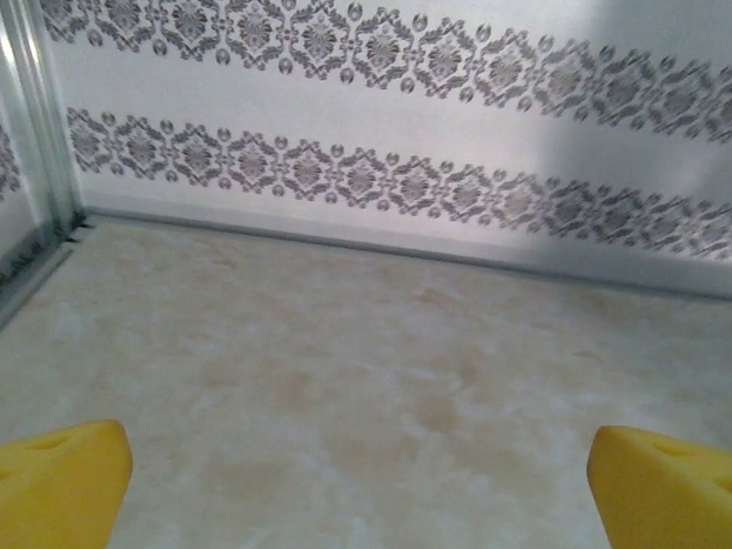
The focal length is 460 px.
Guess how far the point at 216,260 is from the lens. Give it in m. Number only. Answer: 0.475
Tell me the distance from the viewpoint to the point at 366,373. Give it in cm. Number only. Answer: 38.4
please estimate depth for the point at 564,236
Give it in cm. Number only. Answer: 55.1
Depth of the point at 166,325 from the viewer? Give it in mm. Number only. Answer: 392
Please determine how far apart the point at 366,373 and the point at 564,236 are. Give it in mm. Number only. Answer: 315
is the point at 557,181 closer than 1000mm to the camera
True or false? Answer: true
